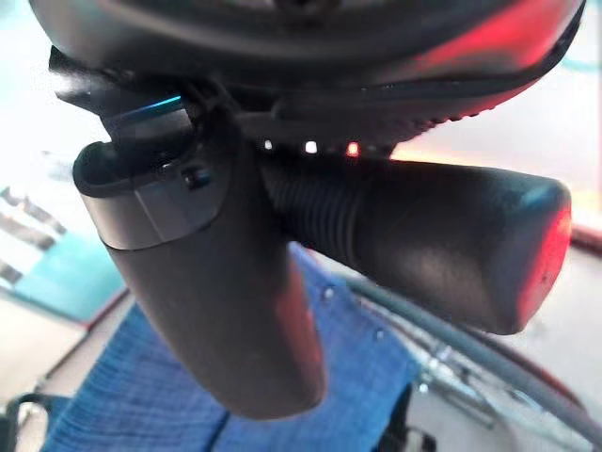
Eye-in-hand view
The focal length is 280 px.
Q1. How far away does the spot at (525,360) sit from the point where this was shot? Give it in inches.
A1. ~11.1in

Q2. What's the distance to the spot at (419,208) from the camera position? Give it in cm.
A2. ~4.9cm

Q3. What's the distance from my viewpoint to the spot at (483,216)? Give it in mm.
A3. ~43mm

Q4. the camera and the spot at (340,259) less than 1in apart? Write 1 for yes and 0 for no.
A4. 0

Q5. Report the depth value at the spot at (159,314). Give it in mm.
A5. ~61mm

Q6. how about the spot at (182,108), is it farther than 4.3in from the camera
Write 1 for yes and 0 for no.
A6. 0

